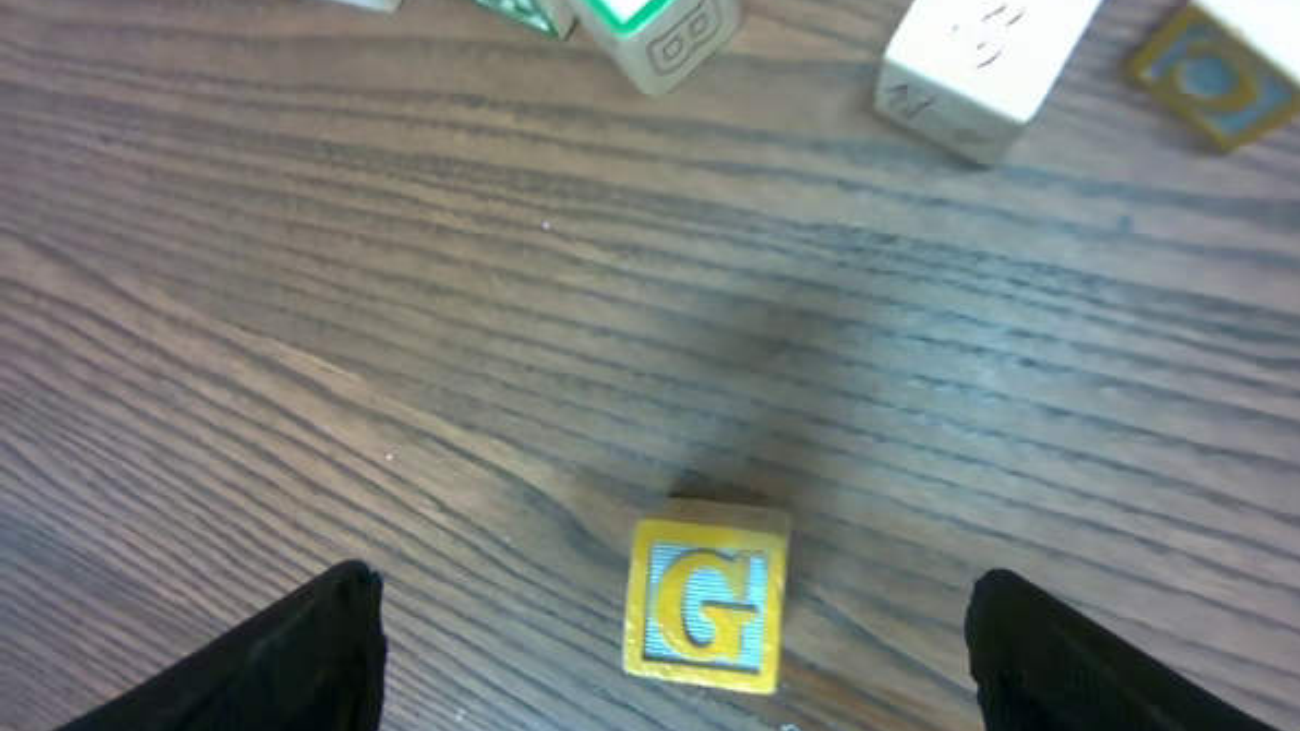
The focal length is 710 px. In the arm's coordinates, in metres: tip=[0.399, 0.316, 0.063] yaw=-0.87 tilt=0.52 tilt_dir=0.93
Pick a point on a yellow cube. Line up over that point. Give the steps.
Yellow cube: at (705, 594)
Where the gripper would land: (718, 544)
Gap right in the image ≈ -0.003 m
Gap up in the image ≈ -0.009 m
Image right, in the arm's axes = (cos(yaw), sin(yaw)) = (cos(-0.87), sin(-0.87)) = (0.645, -0.764)
Image up, in the arm's axes = (-sin(yaw), cos(yaw)) = (0.764, 0.645)
Move = gap right × image right + gap up × image up = -0.003 × (0.645, -0.764) + (-0.009) × (0.764, 0.645) = (-0.009, -0.004) m
Target = tip + move = (0.399, 0.316) + (-0.009, -0.004) = (0.390, 0.312) m
Distance to move = √((-0.009)² + (-0.004)²) = 0.010 m
Lined up before moving (within 0.02 m)? 0.010 < 0.02, so yes
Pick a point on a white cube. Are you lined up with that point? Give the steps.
White cube: at (1000, 12)
Where the gripper would land: (718, 544)
Gap right in the image ≈ 0.055 m
Gap up in the image ≈ 0.102 m
Image right, in the arm's axes = (cos(yaw), sin(yaw)) = (cos(-0.87), sin(-0.87)) = (0.645, -0.764)
Image up, in the arm's axes = (-sin(yaw), cos(yaw)) = (0.764, 0.645)
Move = gap right × image right + gap up × image up = 0.055 × (0.645, -0.764) + 0.102 × (0.764, 0.645) = (0.113, 0.024) m
Target = tip + move = (0.399, 0.316) + (0.113, 0.024) = (0.512, 0.340) m
Distance to move = √(0.113² + 0.024²) = 0.116 m
Lined up (within 0.02 m)? 0.116 ≥ 0.02, so no
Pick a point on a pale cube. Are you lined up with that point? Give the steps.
Pale cube: at (526, 1)
Where the gripper would land: (718, 544)
Gap right in the image ≈ -0.047 m
Gap up in the image ≈ 0.121 m
Image right, in the arm's axes = (cos(yaw), sin(yaw)) = (cos(-0.87), sin(-0.87)) = (0.645, -0.764)
Image up, in the arm's axes = (-sin(yaw), cos(yaw)) = (0.764, 0.645)
Move = gap right × image right + gap up × image up = -0.047 × (0.645, -0.764) + 0.121 × (0.764, 0.645) = (0.062, 0.114) m
Target = tip + move = (0.399, 0.316) + (0.062, 0.114) = (0.461, 0.430) m
Distance to move = √(0.062² + 0.114²) = 0.130 m
Lined up (within 0.02 m)? 0.130 ≥ 0.02, so no
